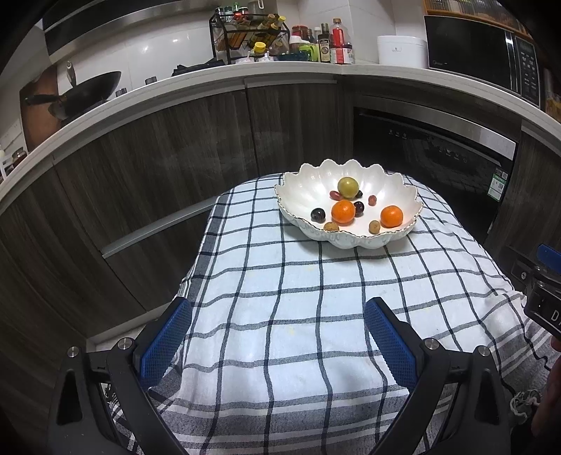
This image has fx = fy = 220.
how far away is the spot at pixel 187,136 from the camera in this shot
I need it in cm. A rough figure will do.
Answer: 50 centimetres
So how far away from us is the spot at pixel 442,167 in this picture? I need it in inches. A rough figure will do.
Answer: 19 inches
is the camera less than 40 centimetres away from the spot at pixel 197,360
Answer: yes
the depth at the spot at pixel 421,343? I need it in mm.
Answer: 62 millimetres
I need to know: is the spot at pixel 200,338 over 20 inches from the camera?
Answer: no
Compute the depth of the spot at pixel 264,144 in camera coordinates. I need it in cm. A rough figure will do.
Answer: 63 centimetres
